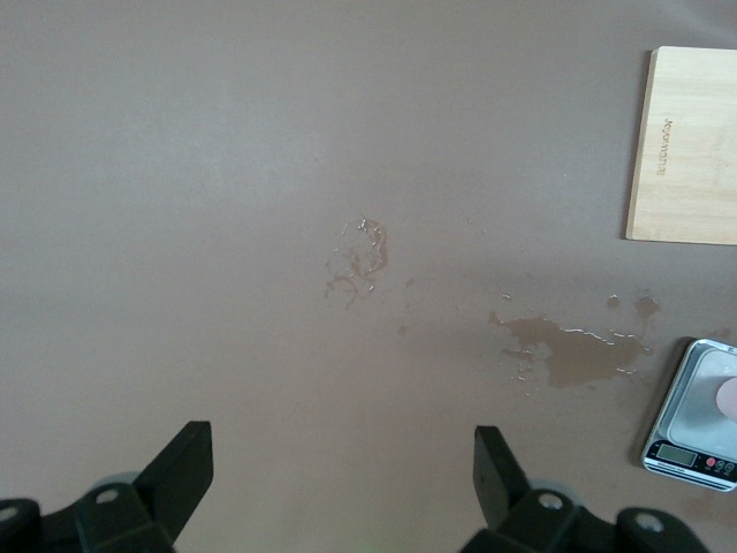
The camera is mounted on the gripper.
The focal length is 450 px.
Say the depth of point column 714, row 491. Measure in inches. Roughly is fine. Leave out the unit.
26
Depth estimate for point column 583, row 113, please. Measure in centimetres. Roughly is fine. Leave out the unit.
57
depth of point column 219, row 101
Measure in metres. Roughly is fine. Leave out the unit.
0.57
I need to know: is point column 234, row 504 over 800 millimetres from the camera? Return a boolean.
False
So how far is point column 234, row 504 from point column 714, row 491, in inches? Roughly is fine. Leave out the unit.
28
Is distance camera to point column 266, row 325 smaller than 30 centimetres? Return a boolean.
False
